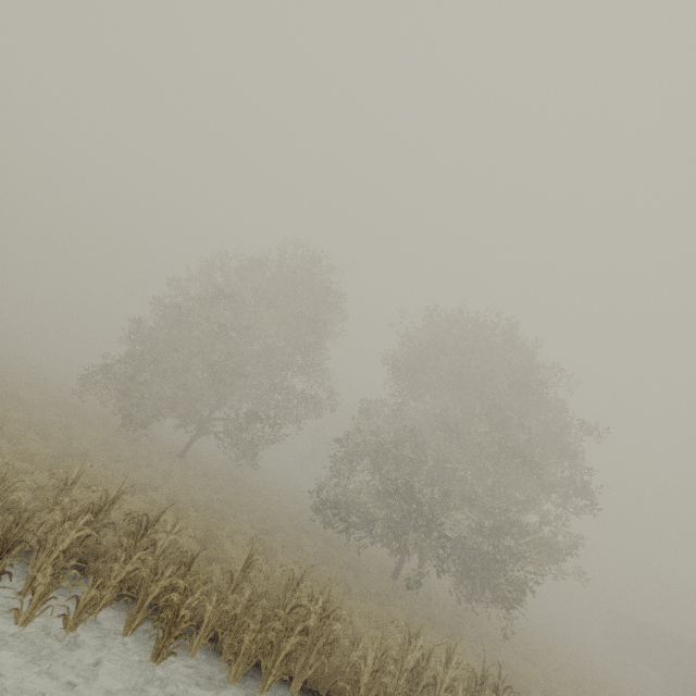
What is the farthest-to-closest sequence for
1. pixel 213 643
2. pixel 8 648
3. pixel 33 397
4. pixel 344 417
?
pixel 344 417 > pixel 33 397 > pixel 213 643 > pixel 8 648

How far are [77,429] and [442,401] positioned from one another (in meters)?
22.1

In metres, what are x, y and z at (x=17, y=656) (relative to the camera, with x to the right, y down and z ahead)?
(-4.92, 4.60, 5.19)

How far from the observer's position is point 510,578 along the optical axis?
15.8 metres

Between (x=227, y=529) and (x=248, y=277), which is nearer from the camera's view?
(x=227, y=529)

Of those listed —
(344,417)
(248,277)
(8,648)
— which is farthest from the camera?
(344,417)

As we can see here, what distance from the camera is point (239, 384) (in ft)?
92.9

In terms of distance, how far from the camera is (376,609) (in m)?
13.1

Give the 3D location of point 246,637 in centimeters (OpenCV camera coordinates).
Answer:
(-194, 554, 666)

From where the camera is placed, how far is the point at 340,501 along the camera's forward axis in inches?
821

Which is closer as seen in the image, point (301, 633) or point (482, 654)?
point (301, 633)

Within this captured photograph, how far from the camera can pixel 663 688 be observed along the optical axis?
32.6 meters

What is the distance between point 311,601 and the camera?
319 inches

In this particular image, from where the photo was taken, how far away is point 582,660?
89.4ft

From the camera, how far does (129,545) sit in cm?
735

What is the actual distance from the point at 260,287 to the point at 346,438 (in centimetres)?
1321

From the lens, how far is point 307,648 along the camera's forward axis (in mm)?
7289

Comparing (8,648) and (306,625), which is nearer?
(8,648)

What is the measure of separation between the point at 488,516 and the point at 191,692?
668 inches
